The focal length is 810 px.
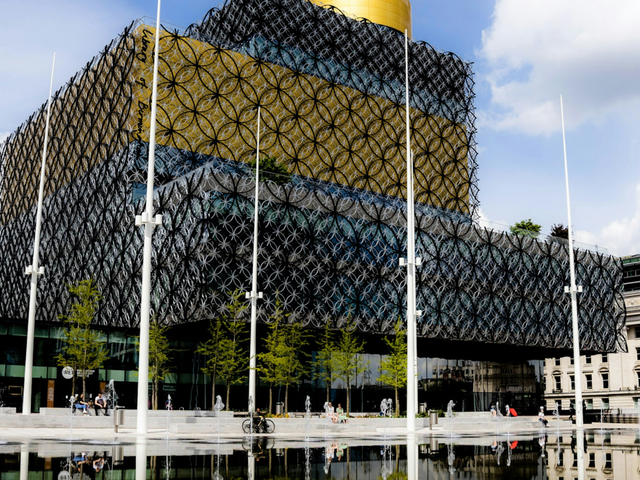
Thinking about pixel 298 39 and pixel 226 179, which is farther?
pixel 298 39

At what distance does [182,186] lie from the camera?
56.3 meters

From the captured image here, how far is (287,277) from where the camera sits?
191 feet

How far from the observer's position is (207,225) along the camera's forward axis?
54592mm

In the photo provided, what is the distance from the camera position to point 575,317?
2004 inches

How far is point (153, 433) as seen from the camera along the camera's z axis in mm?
30691

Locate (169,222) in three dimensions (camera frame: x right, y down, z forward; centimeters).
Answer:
(-1054, -122, 5662)

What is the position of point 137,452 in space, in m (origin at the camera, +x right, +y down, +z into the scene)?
(-4.52, 5.26, 20.13)

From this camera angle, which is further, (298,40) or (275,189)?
(298,40)

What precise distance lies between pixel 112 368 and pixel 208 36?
30361 mm

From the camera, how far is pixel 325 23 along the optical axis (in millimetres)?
76060

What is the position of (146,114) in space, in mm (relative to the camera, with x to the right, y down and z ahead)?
(-13337, -9709, 62544)

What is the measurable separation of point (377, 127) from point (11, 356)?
3953 centimetres

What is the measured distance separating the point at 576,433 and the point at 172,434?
21.3 meters

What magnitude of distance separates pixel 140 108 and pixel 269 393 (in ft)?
81.0

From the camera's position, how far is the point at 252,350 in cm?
4425

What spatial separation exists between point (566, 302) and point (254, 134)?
34883 millimetres

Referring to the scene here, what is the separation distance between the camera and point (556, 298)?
3074 inches

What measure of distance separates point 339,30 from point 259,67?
11.9m

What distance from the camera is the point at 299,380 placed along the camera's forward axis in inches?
2594

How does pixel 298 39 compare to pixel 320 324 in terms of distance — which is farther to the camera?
pixel 298 39
